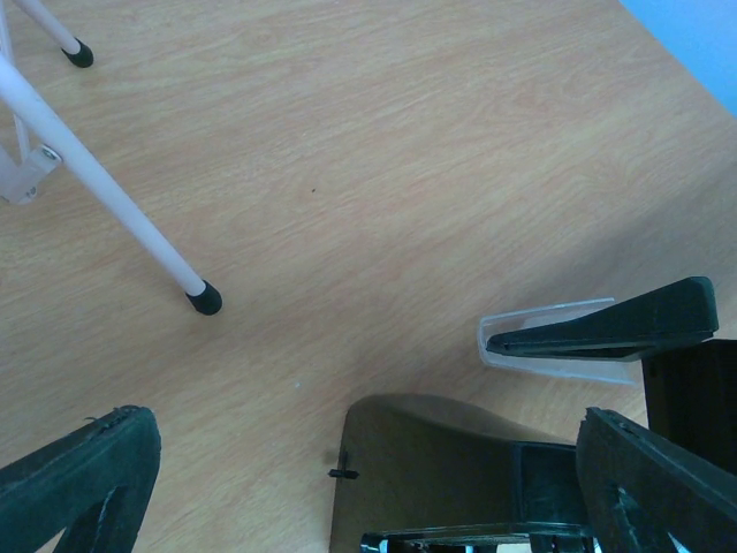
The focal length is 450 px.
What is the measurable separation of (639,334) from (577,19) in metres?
0.585

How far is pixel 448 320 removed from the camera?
0.377 m

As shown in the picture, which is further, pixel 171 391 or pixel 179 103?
pixel 179 103

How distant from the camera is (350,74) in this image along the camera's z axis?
464 mm

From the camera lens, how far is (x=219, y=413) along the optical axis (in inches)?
12.33

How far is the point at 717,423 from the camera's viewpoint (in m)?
0.174

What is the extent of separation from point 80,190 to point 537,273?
396mm

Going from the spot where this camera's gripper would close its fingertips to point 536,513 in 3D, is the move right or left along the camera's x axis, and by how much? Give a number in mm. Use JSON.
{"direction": "right", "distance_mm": 53}

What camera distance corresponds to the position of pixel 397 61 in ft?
1.593

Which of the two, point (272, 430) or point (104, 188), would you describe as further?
point (272, 430)

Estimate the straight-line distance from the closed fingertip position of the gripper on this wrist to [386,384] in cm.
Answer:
25.6

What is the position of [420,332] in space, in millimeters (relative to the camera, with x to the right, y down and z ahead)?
(46, 48, 368)

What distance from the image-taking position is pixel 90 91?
1.288 ft

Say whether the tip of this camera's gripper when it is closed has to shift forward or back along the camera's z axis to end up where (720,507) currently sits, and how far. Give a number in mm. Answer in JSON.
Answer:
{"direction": "back", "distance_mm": 37}

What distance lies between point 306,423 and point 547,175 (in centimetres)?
34.3

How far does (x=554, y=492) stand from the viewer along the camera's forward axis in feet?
0.469

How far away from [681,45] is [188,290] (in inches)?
27.84

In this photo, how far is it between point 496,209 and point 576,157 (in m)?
0.131

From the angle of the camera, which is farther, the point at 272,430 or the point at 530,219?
the point at 530,219

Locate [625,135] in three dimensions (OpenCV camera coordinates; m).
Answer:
(0.302, -0.159, 0.516)

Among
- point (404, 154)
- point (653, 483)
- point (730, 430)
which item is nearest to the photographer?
point (653, 483)

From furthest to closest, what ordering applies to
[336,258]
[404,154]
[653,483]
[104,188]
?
[404,154] → [336,258] → [104,188] → [653,483]

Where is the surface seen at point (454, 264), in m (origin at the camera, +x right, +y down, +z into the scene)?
(0.079, -0.008, 0.400)

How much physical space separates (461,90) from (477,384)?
0.315 metres

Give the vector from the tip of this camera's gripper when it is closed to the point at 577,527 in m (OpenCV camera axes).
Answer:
(0.066, 0.046, 0.045)

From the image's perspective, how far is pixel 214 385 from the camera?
320 millimetres

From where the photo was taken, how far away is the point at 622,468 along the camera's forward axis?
3.08 inches
